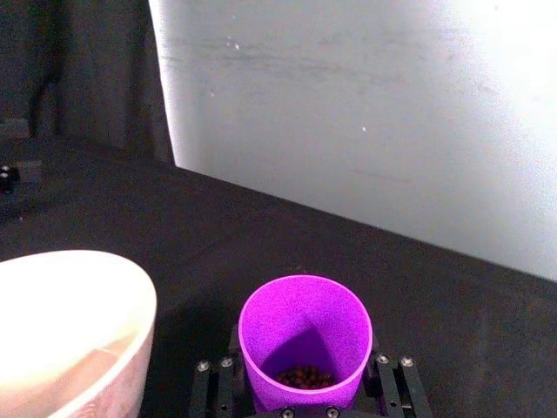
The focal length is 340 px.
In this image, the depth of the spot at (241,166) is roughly 0.905m.
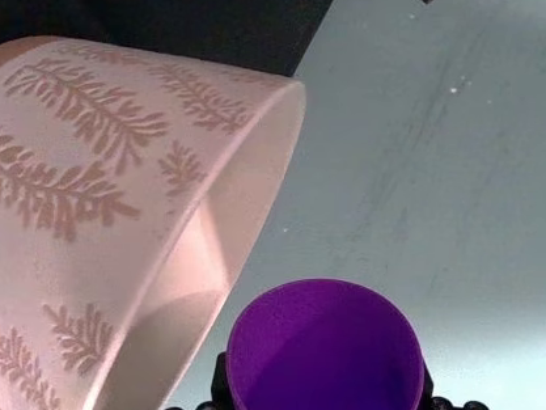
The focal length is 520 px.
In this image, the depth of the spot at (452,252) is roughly 0.775m.
